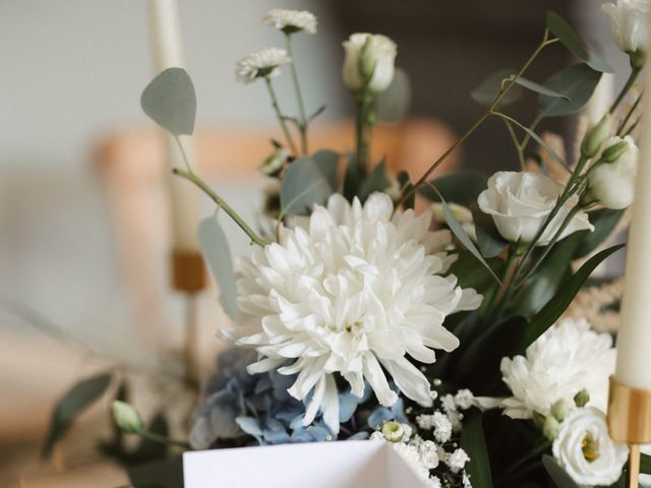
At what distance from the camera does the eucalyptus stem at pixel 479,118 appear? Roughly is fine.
60 centimetres
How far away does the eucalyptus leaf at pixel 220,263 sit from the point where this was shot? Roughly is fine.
58 centimetres
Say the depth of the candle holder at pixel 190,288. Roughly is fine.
82 centimetres
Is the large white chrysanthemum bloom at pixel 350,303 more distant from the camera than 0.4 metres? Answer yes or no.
yes
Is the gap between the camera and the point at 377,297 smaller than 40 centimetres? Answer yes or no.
no
